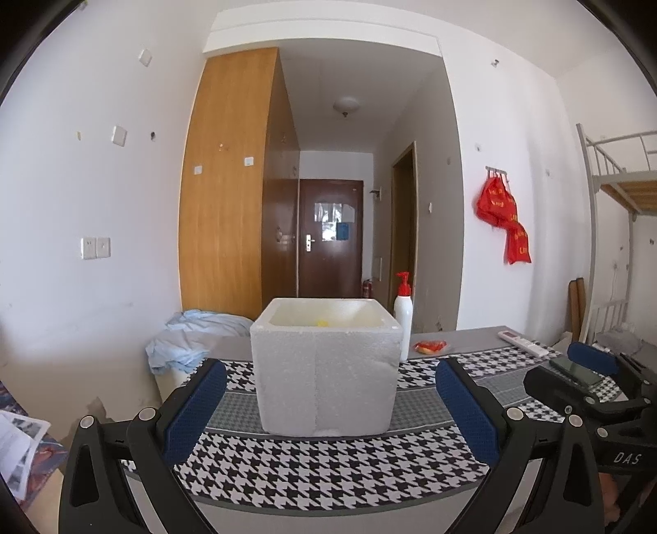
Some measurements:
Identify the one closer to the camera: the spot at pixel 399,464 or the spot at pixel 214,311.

The spot at pixel 399,464.

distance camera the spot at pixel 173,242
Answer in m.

Around 1.37 m.

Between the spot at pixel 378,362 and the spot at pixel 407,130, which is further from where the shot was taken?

The spot at pixel 407,130.

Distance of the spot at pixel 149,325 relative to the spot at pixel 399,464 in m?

Around 1.39 m.

